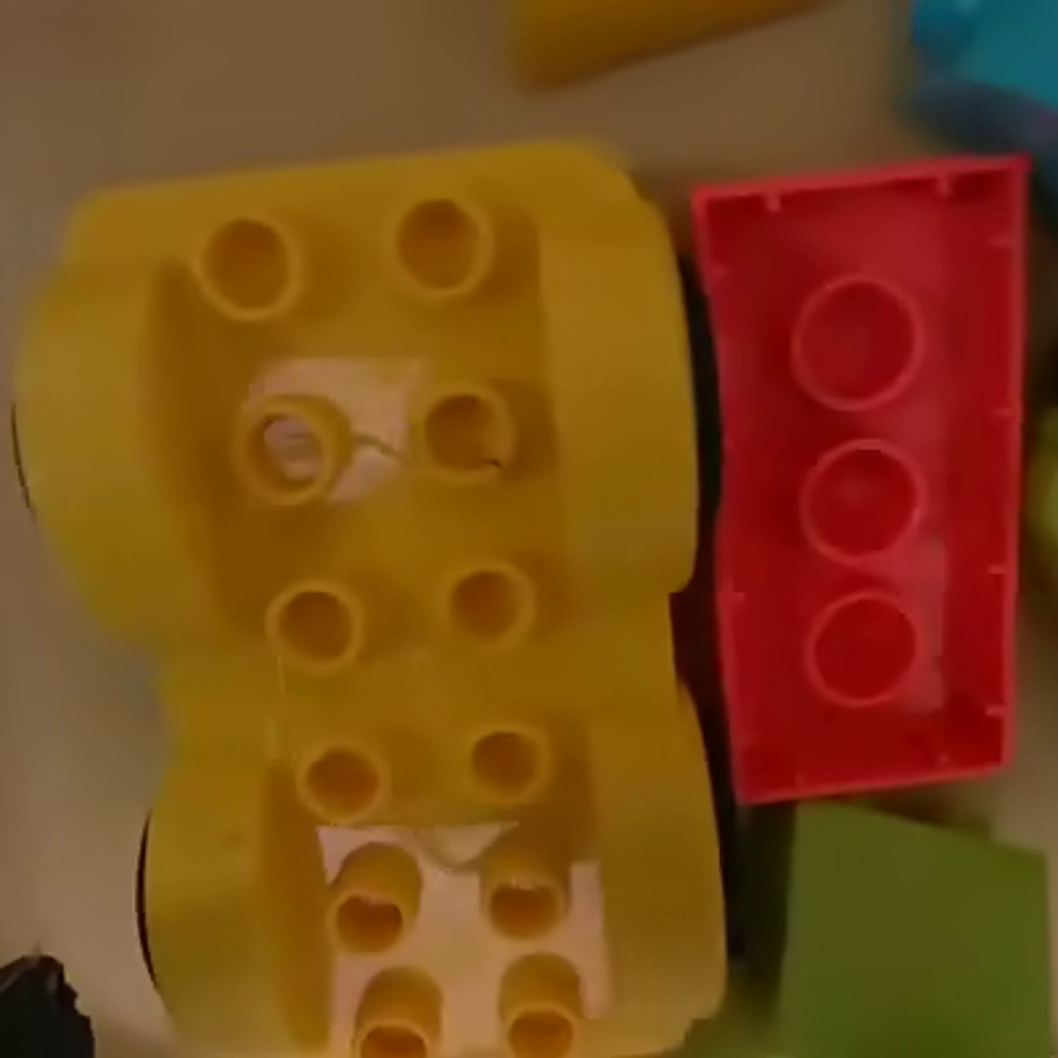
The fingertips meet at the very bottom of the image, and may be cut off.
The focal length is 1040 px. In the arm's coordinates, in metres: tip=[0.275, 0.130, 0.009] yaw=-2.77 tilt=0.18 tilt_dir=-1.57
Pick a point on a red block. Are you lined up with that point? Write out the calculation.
Red block: at (786, 567)
Going straight down, the gripper lands at: (567, 923)
Gap right in the picture ≈ 0.024 m
Gap up in the picture ≈ 0.037 m
Picture right, in the arm's axes = (cos(yaw), sin(yaw)) = (cos(-2.77), sin(-2.77)) = (-0.932, -0.363)
Picture up, in the arm's axes = (-sin(yaw), cos(yaw)) = (0.363, -0.932)
Move = gap right * picture right + gap up * picture up = 0.024 * (-0.932, -0.363) + 0.037 * (0.363, -0.932) = (-0.009, -0.043) m
Target = tip + move = (0.275, 0.130) + (-0.009, -0.043) = (0.266, 0.087) m
Distance to move = sqrt((-0.009)^2 + (-0.043)^2) = 0.044 m
Lined up (within 0.02 m)? 0.044 >= 0.02, so no
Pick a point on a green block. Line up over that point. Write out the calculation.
Green block: at (916, 956)
Going straight down, the gripper lands at: (567, 923)
Gap right in the picture ≈ 0.038 m
Gap up in the picture ≈ -0.005 m
Picture right, in the arm's axes = (cos(yaw), sin(yaw)) = (cos(-2.77), sin(-2.77)) = (-0.932, -0.363)
Picture up, in the arm's axes = (-sin(yaw), cos(yaw)) = (0.363, -0.932)
Move = gap right * picture right + gap up * picture up = 0.038 * (-0.932, -0.363) + (-0.005) * (0.363, -0.932) = (-0.037, -0.009) m
Target = tip + move = (0.275, 0.130) + (-0.037, -0.009) = (0.238, 0.121) m
Distance to move = sqrt((-0.037)^2 + (-0.009)^2) = 0.038 m
Lined up to begin with (within 0.02 m)? 0.038 >= 0.02, so no
